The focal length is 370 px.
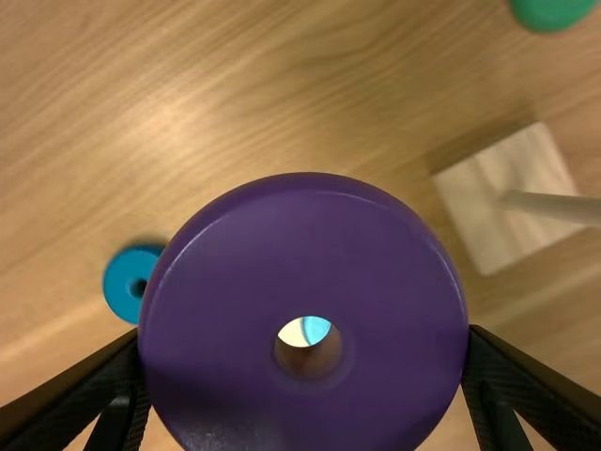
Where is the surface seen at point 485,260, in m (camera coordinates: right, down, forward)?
(0.134, 0.027, 0.270)

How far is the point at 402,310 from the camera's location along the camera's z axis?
0.258 feet

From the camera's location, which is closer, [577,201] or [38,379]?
[577,201]

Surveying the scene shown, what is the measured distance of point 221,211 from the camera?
0.074 metres

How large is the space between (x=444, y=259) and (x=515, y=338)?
0.904 feet

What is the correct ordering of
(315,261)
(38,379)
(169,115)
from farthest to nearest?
(38,379) → (169,115) → (315,261)

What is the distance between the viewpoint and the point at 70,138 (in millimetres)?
289

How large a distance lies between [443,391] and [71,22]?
1.122 feet

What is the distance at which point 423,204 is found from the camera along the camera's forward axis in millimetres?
285

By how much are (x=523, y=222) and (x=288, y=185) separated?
0.248m

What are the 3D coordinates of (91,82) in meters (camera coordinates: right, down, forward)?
(-0.165, -0.110, 0.282)

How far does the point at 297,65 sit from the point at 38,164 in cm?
22.3

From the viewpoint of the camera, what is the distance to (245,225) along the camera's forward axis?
74 mm

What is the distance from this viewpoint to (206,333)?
0.077 m

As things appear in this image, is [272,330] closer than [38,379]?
Yes

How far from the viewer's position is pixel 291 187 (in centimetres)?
7.5

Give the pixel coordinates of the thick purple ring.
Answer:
(300, 244)

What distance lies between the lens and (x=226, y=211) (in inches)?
2.90
